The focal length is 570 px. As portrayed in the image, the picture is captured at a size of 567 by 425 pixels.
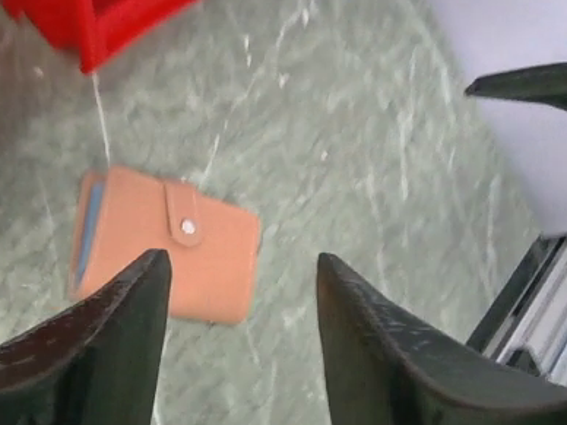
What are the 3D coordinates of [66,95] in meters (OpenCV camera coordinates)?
(-0.128, -0.069, 0.327)

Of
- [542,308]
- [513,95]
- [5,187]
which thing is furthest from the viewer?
[542,308]

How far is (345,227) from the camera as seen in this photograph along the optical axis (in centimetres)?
45.6

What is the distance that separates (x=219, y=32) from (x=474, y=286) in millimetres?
331

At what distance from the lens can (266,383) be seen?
0.38 metres

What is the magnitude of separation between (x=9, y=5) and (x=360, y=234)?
29.8cm

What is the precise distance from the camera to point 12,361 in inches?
2.90

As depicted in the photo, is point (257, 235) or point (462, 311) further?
point (462, 311)

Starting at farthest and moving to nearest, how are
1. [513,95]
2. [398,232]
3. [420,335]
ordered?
[398,232], [513,95], [420,335]

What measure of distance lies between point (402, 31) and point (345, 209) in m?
0.22

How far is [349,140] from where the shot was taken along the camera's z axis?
1.580ft

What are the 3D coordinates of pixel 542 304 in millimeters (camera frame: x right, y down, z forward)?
(273, 96, 622)

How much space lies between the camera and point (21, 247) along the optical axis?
293 mm

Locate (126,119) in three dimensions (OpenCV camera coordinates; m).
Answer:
(-0.098, -0.058, 0.349)

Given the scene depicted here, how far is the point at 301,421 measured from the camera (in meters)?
0.39

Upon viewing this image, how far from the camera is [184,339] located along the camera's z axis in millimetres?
344

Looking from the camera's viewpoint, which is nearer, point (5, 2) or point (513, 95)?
point (513, 95)

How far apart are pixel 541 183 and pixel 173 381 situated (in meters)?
0.53

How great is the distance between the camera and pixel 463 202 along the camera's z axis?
572 millimetres

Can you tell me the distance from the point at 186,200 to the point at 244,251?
49 millimetres

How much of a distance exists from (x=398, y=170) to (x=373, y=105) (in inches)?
2.41

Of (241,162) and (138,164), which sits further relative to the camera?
(241,162)

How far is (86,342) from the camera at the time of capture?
0.08m
